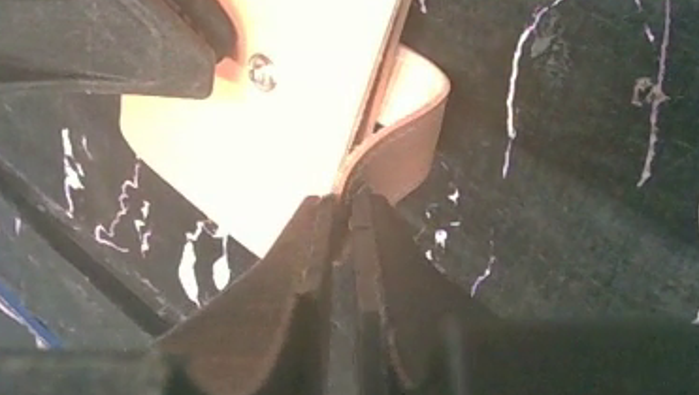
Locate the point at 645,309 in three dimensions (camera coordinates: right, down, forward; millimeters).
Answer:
(60, 22, 168)

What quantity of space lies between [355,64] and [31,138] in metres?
0.196

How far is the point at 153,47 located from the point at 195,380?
0.137 meters

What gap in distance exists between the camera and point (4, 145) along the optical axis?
33.3 cm

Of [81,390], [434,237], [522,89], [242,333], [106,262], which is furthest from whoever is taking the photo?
[106,262]

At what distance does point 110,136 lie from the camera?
0.274 meters

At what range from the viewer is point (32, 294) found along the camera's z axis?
0.392 m

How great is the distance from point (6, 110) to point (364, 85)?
204mm

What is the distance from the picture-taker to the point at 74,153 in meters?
0.295

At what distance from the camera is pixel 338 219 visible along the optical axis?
13.7 cm

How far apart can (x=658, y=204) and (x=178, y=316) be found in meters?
0.194

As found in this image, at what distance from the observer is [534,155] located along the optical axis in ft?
0.548

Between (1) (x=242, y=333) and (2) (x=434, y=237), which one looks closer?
(1) (x=242, y=333)

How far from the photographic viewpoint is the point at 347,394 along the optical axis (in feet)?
0.832

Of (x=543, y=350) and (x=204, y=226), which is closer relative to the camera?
(x=543, y=350)

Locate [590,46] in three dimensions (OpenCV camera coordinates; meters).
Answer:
(0.044, -0.028, 0.147)

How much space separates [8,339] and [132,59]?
12.14 inches

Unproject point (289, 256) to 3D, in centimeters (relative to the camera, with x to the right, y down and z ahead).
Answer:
(-0.8, 0.8, 11.0)

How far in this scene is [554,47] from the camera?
0.152 meters

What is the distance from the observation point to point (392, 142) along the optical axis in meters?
0.158

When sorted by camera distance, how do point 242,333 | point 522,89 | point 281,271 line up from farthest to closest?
point 522,89, point 281,271, point 242,333

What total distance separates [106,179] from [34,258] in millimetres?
104

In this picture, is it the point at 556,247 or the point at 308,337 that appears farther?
the point at 556,247
